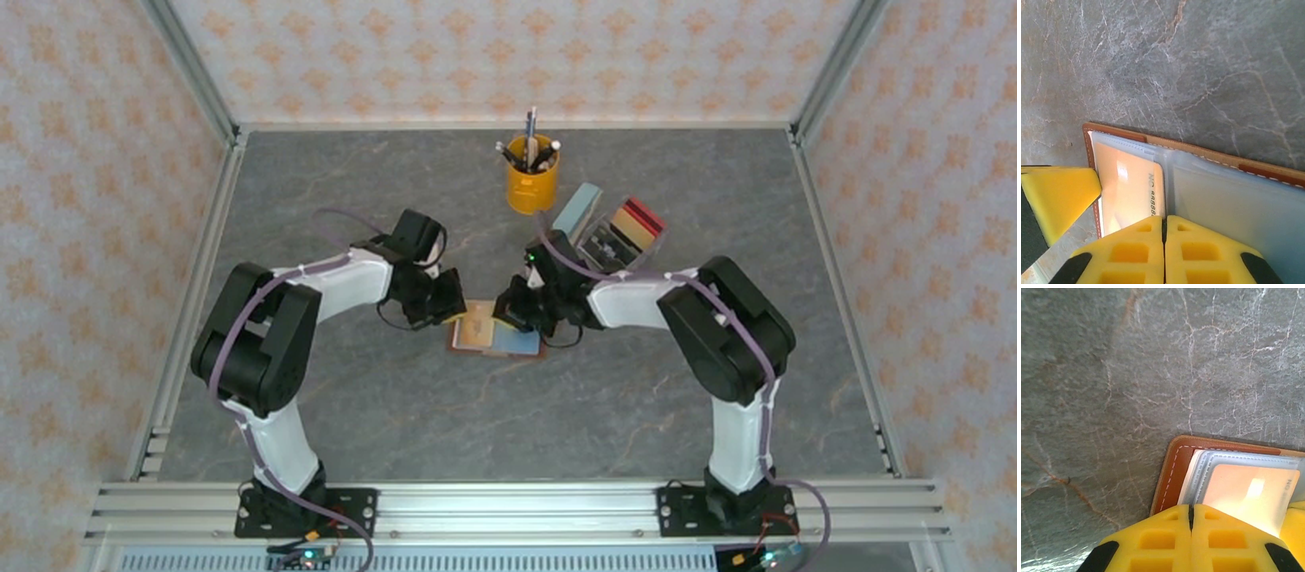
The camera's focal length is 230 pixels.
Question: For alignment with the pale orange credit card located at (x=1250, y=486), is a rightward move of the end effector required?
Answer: Yes.

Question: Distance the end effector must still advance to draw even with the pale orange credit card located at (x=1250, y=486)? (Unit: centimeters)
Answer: 1.6 centimeters.

